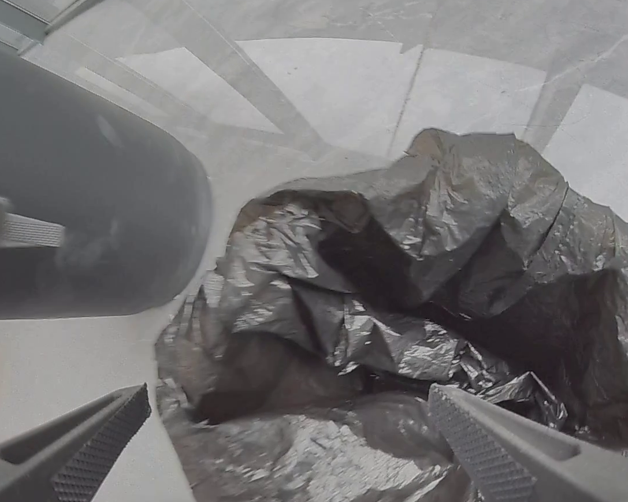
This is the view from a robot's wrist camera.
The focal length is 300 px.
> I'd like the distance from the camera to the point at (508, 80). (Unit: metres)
0.303 metres
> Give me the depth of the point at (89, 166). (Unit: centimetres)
25.2 centimetres
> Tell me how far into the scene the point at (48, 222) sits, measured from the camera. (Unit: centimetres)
21.9 centimetres
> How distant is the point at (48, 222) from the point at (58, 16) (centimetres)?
225.5 centimetres
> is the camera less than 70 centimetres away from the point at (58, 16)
No
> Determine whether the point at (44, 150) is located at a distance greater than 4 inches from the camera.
Yes
